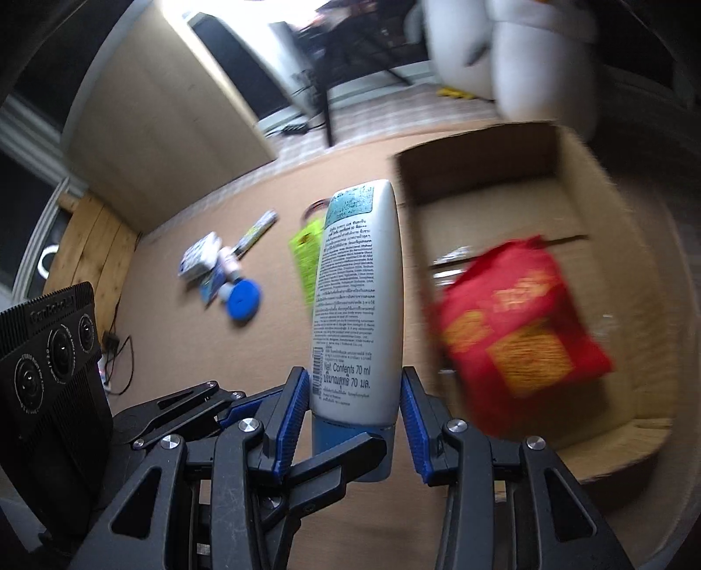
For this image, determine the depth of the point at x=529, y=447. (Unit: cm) 6.1 cm
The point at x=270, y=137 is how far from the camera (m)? 0.460 m
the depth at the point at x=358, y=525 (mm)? 178 mm
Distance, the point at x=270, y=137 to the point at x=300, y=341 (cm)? 44.2 cm
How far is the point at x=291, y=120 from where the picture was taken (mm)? 446 mm
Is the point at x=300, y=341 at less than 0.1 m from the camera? no
